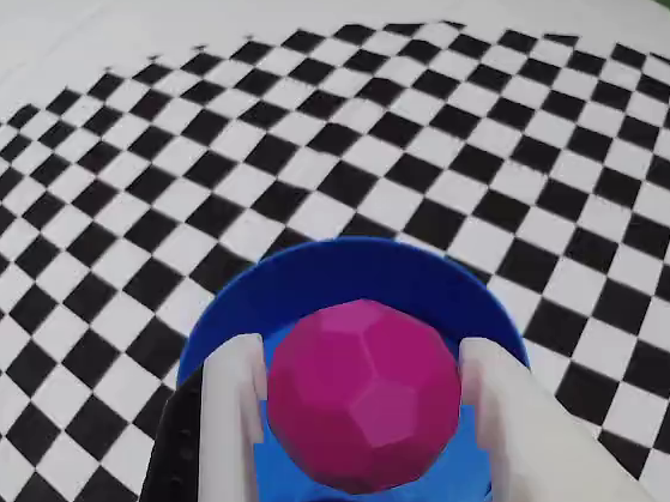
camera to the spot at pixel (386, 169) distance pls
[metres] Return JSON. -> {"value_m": 0.277}
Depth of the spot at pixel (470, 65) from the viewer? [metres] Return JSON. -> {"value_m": 0.320}
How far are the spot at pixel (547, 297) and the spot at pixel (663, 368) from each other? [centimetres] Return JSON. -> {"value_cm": 5.3}
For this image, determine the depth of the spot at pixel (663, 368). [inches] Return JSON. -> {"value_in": 8.3}
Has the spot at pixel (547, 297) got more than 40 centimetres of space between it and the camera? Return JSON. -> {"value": false}
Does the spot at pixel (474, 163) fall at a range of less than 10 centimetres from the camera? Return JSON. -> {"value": false}
